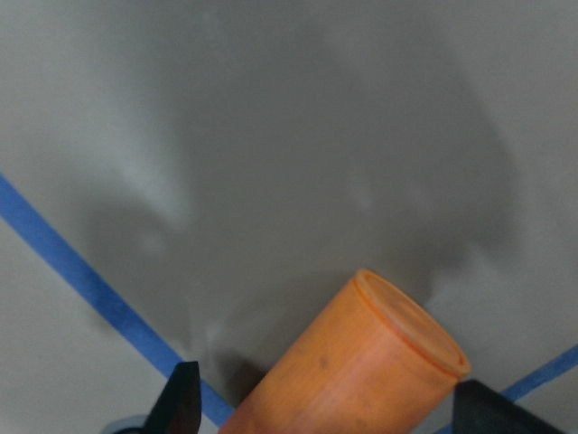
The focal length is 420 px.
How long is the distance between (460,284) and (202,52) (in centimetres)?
12.1

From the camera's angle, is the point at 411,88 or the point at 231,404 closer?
the point at 411,88

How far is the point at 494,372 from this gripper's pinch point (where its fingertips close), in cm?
7.3

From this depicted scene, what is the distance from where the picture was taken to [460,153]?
14.2 cm

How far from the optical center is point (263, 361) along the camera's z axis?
0.16 metres

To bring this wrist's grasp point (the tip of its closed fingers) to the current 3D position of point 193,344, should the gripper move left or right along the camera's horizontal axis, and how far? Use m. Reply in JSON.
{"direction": "left", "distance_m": 0.048}

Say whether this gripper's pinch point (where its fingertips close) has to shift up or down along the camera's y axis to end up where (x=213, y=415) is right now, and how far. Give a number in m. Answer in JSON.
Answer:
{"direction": "down", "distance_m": 0.020}

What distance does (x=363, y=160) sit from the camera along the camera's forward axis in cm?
13.9

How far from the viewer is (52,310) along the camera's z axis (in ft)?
0.47

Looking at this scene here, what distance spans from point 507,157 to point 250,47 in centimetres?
9.3

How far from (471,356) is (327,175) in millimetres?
97

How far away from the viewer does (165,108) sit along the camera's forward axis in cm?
12.8

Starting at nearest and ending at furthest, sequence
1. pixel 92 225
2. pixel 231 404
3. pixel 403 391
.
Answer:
pixel 403 391 → pixel 92 225 → pixel 231 404

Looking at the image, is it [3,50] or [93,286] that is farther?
[93,286]

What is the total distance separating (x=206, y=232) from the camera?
0.463 feet

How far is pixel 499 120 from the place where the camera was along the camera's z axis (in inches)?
5.49

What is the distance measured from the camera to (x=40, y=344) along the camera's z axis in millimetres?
148

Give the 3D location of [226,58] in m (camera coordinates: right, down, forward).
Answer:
(-0.019, -0.048, 0.125)

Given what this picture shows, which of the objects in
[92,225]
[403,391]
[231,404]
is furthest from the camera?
[231,404]

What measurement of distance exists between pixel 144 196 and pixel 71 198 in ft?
0.07

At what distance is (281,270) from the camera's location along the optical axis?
14.8 cm

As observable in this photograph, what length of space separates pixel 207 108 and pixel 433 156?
0.249 ft

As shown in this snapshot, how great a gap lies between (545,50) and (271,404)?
14.1 centimetres

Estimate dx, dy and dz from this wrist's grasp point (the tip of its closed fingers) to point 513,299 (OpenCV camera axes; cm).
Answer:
(7.4, -2.6, 0.2)

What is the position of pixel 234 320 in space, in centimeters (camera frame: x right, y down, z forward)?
(-2.1, 3.7, 15.3)

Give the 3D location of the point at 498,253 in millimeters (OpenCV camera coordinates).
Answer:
(77, 13, 155)

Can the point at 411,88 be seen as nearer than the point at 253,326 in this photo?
Yes
